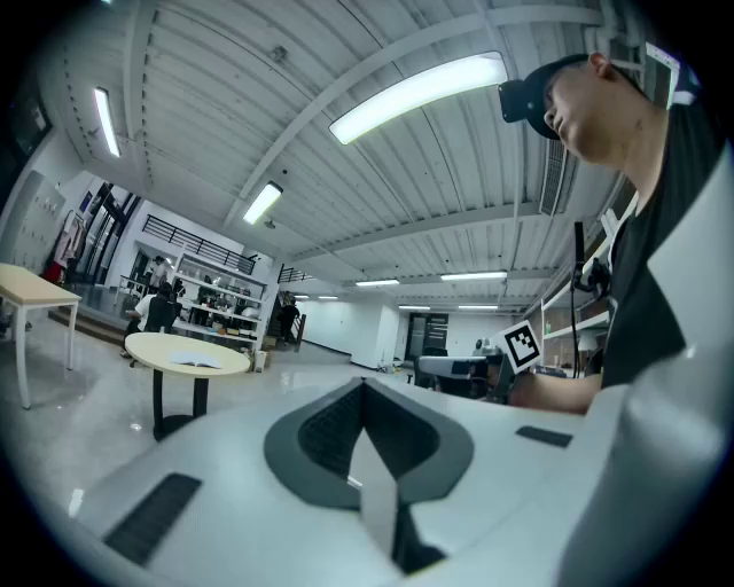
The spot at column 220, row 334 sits 6.6 ft from the camera.
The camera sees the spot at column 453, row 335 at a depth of 12.6 ft.
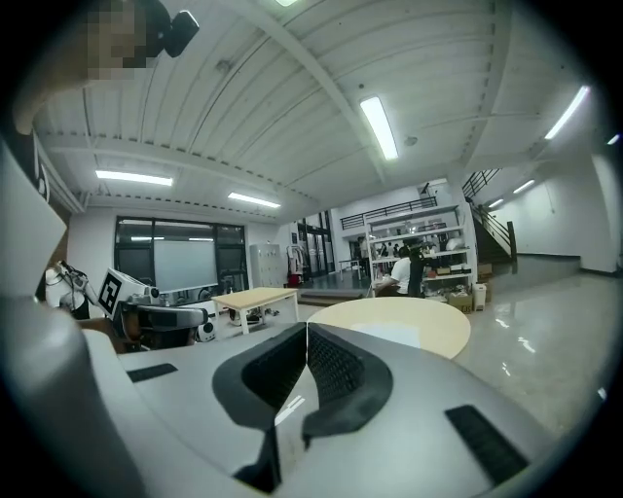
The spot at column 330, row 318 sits 2.9 ft from the camera.
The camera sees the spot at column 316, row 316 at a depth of 3.0 ft.
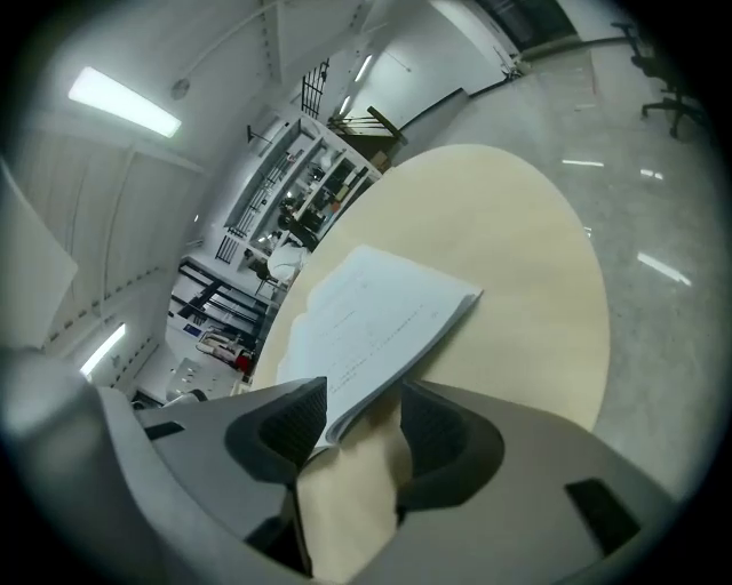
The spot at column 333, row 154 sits 5.1 ft from the camera.
